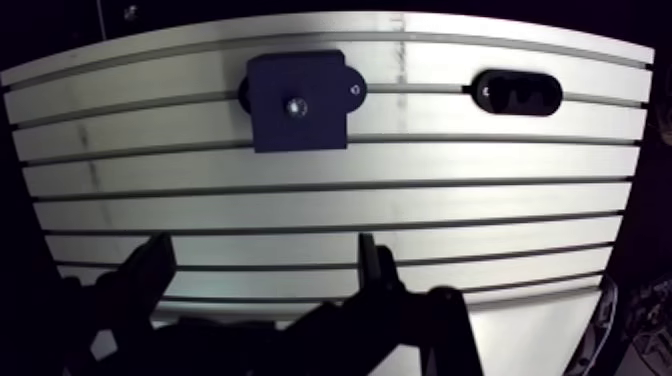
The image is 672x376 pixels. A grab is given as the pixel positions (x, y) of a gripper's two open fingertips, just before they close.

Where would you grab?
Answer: [[518, 124], [521, 67]]

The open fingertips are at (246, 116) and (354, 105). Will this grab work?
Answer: Yes

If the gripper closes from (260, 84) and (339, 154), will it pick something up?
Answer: No

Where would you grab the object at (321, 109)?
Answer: [[245, 104], [354, 97]]

